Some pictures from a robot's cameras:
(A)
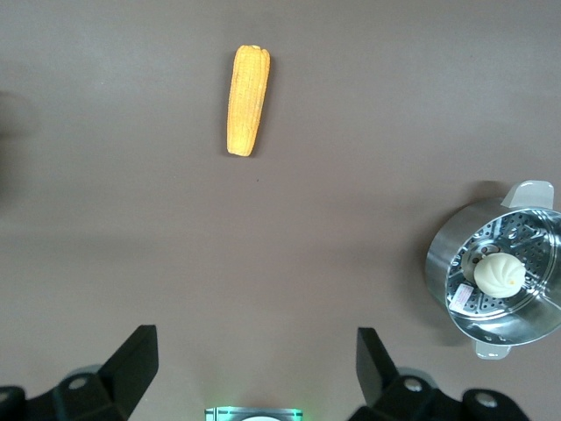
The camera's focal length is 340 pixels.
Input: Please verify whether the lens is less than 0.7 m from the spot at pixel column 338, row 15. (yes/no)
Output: yes
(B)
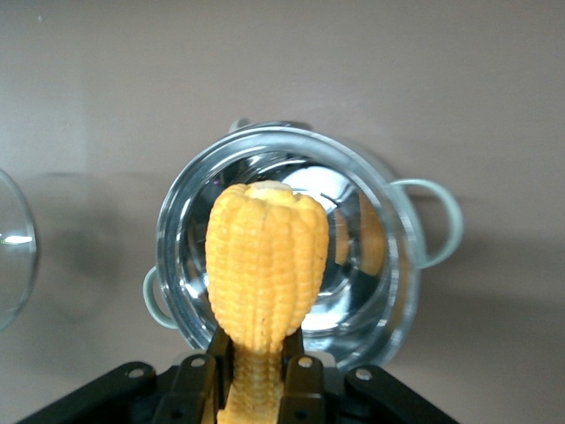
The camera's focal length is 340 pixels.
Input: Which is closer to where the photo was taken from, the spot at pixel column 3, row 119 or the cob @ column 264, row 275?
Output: the cob @ column 264, row 275
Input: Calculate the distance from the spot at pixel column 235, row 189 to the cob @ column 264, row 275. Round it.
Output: 0.04 m
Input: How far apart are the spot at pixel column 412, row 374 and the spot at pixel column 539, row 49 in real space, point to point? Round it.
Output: 0.37 m
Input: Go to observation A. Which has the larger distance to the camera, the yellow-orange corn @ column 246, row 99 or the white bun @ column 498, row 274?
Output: the white bun
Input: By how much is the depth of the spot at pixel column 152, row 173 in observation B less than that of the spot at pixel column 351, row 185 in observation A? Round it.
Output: 0.08 m
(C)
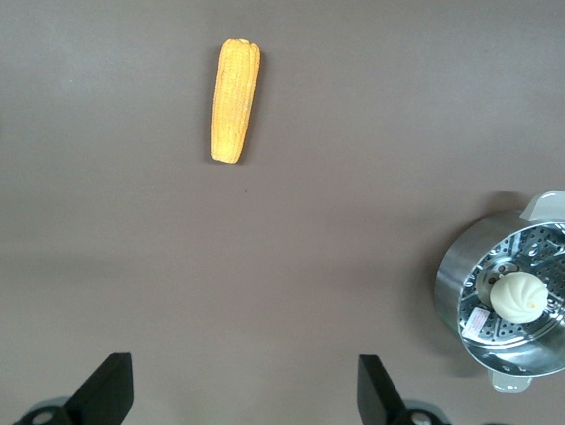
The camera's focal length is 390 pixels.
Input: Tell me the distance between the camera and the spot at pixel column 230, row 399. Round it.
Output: 0.64 m
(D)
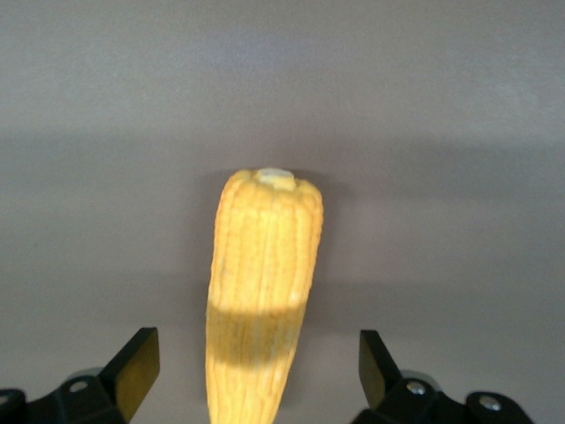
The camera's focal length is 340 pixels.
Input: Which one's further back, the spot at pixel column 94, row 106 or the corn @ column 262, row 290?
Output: the spot at pixel column 94, row 106
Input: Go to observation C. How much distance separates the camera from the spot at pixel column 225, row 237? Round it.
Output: 0.57 m
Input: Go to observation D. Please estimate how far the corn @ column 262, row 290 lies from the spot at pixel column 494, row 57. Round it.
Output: 0.16 m
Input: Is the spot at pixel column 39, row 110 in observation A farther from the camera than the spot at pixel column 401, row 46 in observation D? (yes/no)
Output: yes
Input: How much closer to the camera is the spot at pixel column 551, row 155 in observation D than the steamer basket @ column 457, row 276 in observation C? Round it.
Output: 0.37 m
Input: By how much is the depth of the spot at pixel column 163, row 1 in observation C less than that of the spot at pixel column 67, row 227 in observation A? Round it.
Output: 0.07 m
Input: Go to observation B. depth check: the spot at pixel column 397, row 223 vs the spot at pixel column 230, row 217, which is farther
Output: the spot at pixel column 397, row 223
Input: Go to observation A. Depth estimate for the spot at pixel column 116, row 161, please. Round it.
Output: 0.54 m
